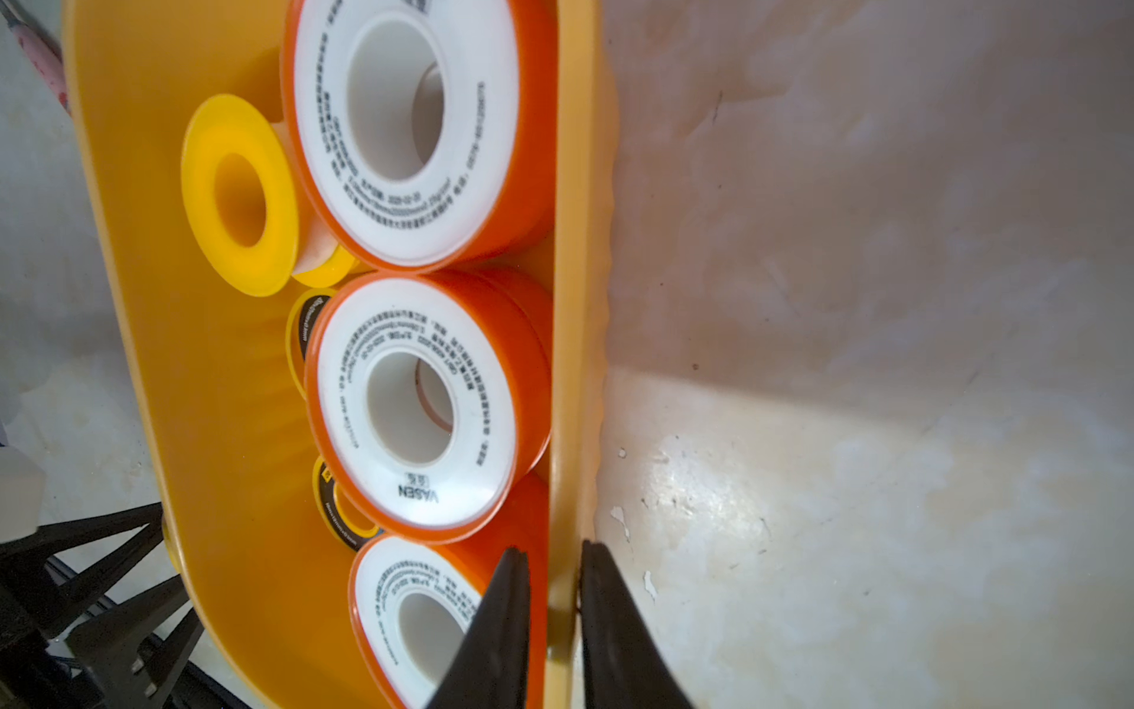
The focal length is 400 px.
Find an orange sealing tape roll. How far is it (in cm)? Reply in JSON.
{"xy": [427, 355], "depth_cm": 10.7}
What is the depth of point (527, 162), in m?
0.091
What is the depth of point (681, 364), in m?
0.129
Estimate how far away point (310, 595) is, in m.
0.175
